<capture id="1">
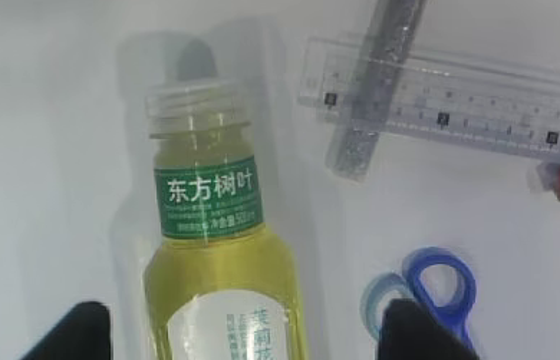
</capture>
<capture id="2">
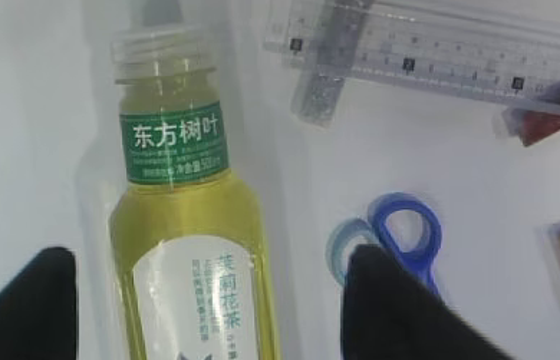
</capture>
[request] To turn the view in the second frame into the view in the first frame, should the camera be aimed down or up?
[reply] up
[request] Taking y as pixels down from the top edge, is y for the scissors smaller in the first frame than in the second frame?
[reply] no
